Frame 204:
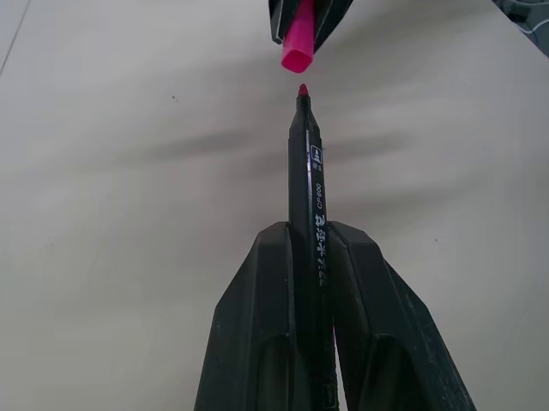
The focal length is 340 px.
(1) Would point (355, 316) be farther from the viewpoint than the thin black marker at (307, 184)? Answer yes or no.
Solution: no
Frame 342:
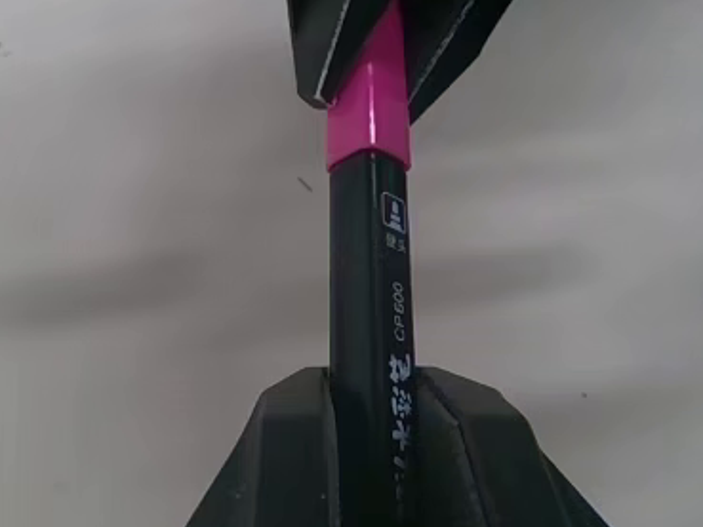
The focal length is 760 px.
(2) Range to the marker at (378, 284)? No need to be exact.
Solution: I'd estimate 10 centimetres.
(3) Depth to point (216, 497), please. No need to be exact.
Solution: Estimated at 7 centimetres.
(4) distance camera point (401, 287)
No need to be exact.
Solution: It's roughly 10 centimetres from the lens.
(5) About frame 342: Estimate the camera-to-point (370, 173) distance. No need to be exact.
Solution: Estimated at 10 centimetres.
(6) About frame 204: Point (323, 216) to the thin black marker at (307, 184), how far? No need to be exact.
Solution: About 1 centimetre.
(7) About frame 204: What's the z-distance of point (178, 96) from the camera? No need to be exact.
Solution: 23 centimetres or so.
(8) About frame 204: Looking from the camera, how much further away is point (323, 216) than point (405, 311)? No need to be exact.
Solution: By about 3 centimetres.
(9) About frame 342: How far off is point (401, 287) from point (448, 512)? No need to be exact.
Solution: Around 3 centimetres.
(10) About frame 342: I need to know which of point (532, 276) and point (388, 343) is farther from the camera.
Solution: It's point (532, 276).
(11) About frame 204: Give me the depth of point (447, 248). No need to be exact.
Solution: Depth: 16 centimetres.
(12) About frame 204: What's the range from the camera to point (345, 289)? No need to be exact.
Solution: 7 centimetres.
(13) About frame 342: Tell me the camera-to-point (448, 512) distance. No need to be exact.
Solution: Estimated at 7 centimetres.
